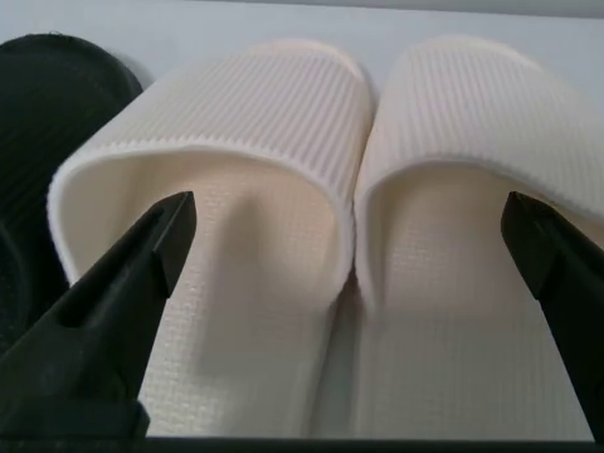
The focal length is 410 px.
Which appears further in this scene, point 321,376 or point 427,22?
point 427,22

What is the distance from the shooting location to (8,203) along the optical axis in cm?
13.1

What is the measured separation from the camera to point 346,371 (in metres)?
0.152

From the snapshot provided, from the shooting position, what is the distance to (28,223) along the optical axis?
0.438ft

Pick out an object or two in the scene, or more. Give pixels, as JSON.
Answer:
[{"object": "cream ribbed foam slippers", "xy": [300, 150]}]

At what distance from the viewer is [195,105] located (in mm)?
136

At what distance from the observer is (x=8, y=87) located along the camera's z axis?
163 millimetres

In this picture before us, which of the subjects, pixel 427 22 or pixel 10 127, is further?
pixel 427 22

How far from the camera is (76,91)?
0.181m

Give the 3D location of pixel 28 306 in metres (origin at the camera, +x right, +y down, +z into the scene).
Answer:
(-0.088, 0.026, 0.138)

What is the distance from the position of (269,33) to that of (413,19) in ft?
0.298

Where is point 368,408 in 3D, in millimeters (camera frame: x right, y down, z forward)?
(23, 63, 141)

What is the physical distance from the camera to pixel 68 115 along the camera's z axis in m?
0.168

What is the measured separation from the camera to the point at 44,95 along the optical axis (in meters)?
0.169

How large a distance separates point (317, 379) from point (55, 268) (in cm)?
9.7

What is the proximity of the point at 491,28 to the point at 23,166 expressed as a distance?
258 millimetres
